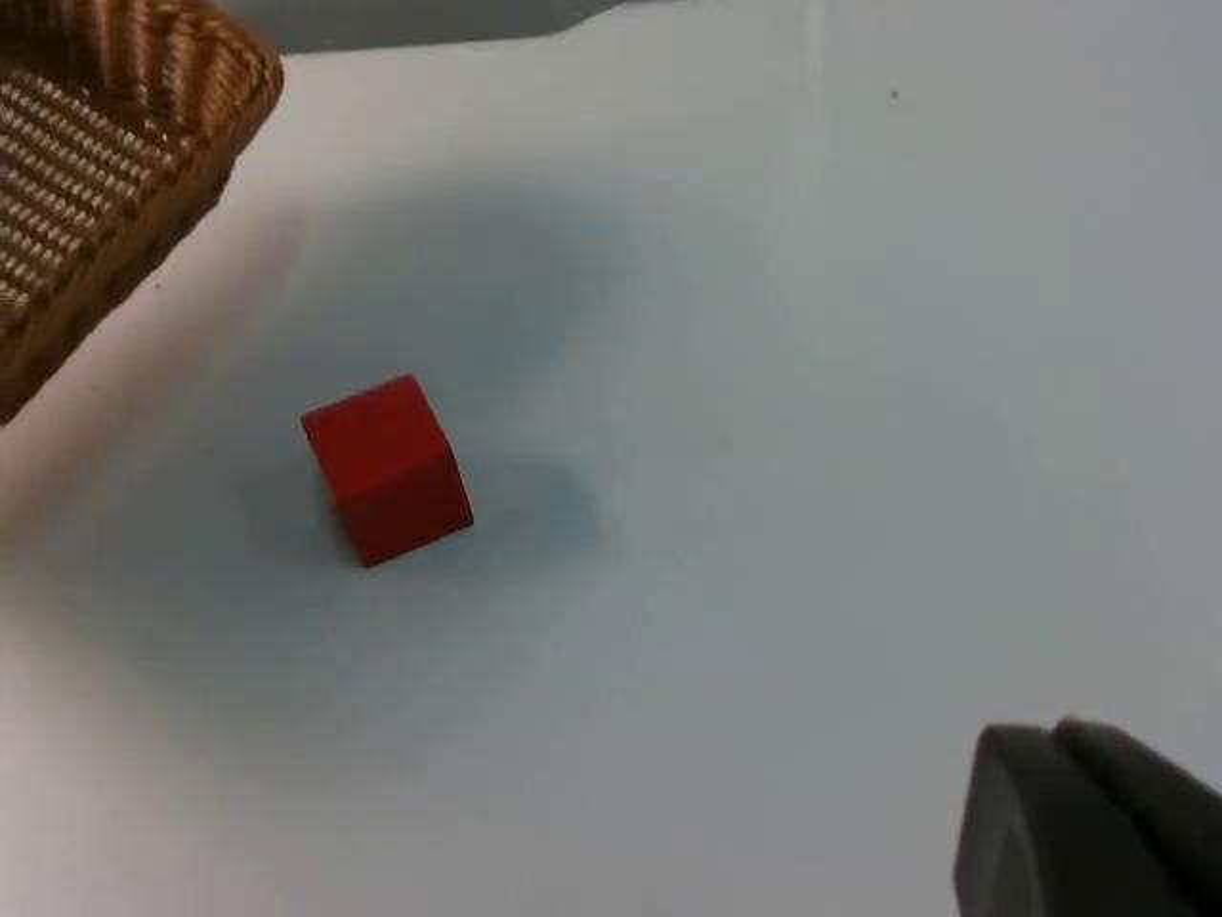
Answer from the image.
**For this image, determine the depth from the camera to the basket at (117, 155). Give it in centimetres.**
Around 51.6 cm.

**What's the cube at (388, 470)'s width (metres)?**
Around 0.048 m across.

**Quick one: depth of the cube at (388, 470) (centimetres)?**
Roughly 45.0 cm from the viewpoint.

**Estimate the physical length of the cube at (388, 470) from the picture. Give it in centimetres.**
Looks like 6.8 cm.

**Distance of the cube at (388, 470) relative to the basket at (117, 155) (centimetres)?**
20.2 cm or so.

